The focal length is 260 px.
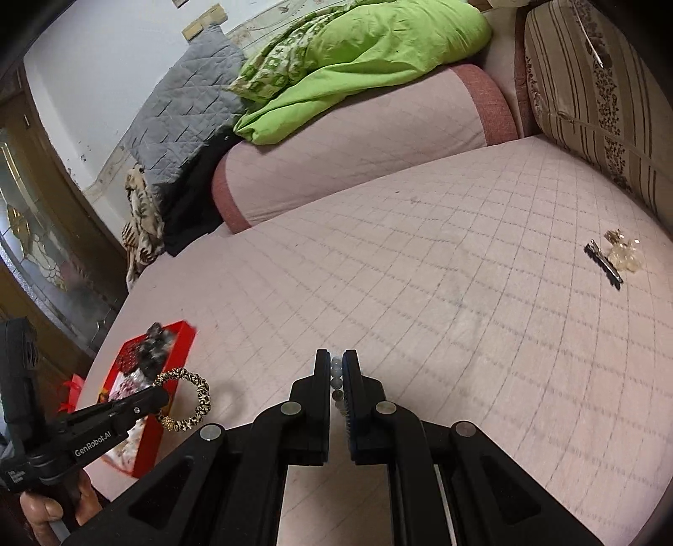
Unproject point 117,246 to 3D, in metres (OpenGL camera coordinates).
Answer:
(-1.151, 0.237, -1.018)

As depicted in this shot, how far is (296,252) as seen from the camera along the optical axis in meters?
0.408

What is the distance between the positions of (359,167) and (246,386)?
0.478 metres

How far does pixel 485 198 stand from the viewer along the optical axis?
0.299 meters

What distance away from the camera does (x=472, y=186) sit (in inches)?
13.01

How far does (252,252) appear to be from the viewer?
1.622 ft

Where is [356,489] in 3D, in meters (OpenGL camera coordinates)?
(0.017, -0.144, -0.146)

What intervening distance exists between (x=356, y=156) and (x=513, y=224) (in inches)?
14.58

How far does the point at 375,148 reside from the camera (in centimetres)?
48.6

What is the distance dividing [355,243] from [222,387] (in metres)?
0.258

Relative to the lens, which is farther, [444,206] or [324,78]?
[324,78]

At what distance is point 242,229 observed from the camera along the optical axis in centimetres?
66.4

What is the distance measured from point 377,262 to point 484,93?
0.488m

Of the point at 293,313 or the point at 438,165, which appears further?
the point at 438,165

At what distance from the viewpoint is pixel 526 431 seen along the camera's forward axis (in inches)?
4.62

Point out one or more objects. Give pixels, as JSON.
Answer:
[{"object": "striped cushion", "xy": [589, 96]}]

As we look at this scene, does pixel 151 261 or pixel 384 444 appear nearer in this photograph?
pixel 384 444

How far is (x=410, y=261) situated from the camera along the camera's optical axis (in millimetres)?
286
